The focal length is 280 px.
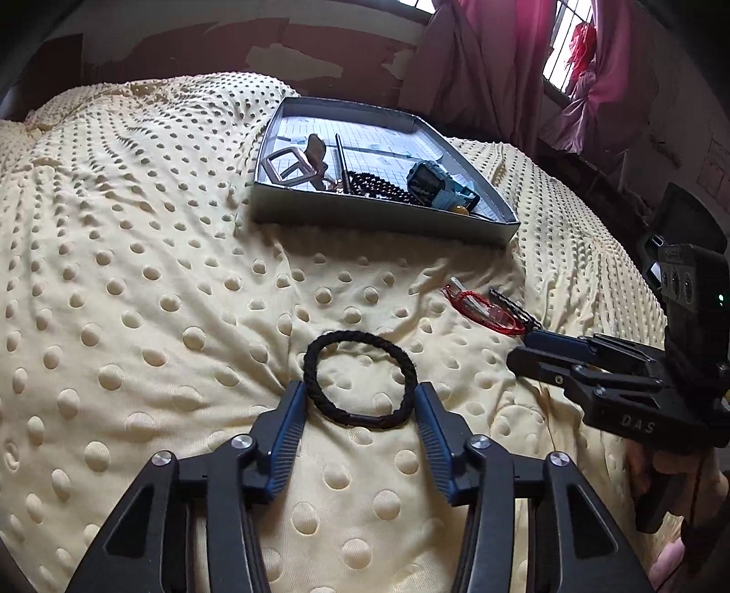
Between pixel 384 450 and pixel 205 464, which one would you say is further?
pixel 384 450

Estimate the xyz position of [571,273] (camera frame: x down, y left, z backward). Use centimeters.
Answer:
(-5.3, -25.0, -26.2)

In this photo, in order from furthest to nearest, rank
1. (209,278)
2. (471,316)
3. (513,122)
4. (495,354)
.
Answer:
(513,122) > (471,316) > (495,354) > (209,278)

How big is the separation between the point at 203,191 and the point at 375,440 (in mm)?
218

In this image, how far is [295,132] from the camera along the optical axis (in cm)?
31.7

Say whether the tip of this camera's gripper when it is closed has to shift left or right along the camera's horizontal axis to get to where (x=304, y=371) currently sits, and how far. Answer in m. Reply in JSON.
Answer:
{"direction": "left", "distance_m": 0.024}

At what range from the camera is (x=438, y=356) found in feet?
0.48

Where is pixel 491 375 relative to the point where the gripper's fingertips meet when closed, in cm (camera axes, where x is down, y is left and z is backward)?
(-0.3, -7.3, -1.2)

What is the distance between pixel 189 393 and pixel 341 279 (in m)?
0.12

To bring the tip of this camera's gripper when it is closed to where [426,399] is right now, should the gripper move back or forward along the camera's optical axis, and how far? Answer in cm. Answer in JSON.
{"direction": "back", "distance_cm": 2.3}

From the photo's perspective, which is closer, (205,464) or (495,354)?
(205,464)

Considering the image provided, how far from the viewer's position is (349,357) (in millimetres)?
135

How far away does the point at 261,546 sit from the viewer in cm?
6.1

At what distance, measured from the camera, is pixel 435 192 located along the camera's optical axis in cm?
23.5

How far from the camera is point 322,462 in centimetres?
9.0

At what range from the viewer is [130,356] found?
79 mm

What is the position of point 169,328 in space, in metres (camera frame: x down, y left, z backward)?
(0.004, 0.080, -0.098)

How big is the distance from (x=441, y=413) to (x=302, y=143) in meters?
0.34

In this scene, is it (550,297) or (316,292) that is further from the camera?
(550,297)

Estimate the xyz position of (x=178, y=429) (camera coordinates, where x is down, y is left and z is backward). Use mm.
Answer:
(37, 61, -75)

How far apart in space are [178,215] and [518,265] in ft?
1.00

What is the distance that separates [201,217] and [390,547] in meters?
0.22

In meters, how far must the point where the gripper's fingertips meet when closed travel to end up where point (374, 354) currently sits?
0.02

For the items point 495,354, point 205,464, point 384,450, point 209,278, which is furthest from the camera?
point 495,354

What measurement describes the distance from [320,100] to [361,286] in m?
0.41

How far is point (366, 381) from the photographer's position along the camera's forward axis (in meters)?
0.13

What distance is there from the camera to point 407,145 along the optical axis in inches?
14.70
